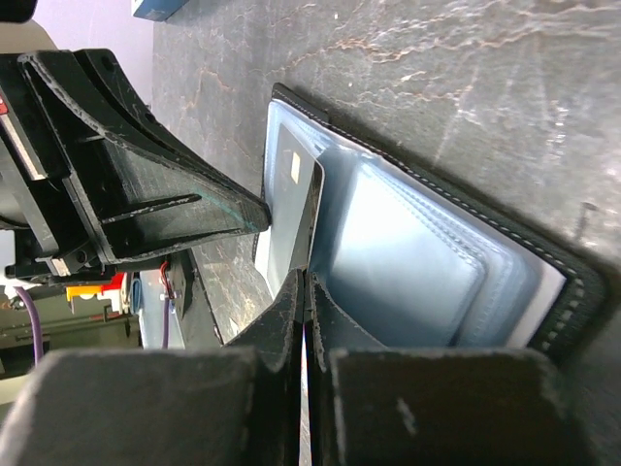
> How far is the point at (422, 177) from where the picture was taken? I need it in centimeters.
Roughly 10.8 cm.
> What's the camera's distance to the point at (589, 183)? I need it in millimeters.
Roughly 75 mm.
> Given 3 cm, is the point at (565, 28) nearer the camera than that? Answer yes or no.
No.
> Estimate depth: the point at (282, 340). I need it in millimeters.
Roughly 83 mm.
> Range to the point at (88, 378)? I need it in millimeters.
Roughly 33 mm.
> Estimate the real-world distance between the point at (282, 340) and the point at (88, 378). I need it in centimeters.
Roughly 5.3 cm.
